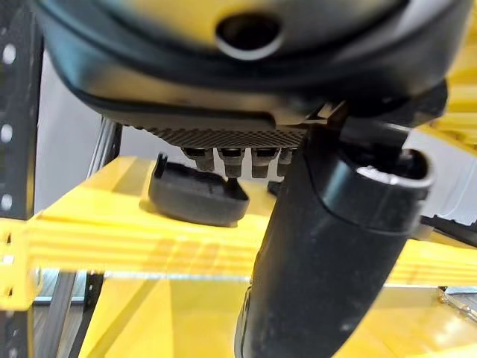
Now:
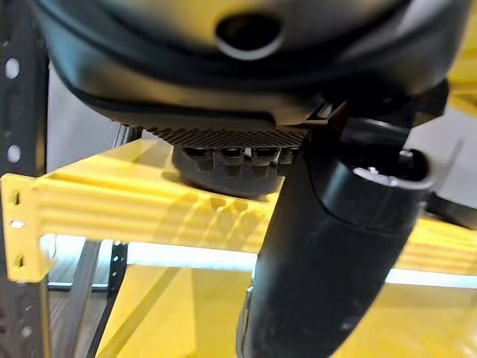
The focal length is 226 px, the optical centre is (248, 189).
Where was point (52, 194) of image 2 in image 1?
[41, 233]
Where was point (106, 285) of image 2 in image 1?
[81, 298]
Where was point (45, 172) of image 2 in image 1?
[33, 213]
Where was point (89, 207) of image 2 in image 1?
[76, 244]
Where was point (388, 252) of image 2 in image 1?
on the gripper
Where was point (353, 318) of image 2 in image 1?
on the gripper
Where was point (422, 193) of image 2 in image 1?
on the gripper
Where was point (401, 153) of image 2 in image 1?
on the gripper
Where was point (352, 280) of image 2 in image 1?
on the gripper
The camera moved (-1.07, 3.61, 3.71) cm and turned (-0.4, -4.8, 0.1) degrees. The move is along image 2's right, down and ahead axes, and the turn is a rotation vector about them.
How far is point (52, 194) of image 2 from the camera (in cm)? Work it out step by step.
Same point in image 1: (41, 233)
Lens distortion: small
Without the rotation = (41, 233) rotated by (0.4, 4.8, -0.1) degrees = (74, 229)
Shift in y = 229 - 194 = 35 px
Pixels from centre = 229 - 189 = 40 px
Depth = (focal length × move down - pixels from centre × move ahead) / shift = (226 × 3.61 - 40 × 3.71) / 35 = (815.86 - 148.4) / 35 = 667.46 / 35 = 19.1 cm
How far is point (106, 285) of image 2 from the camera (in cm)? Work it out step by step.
Same point in image 1: (81, 298)
Lens distortion: small
Without the rotation = (81, 298) rotated by (0.4, 4.8, -0.1) degrees = (109, 290)
Shift in y = 290 - 285 = 5 px, too small to triangulate
Depth by eye ≈ 71.1 cm
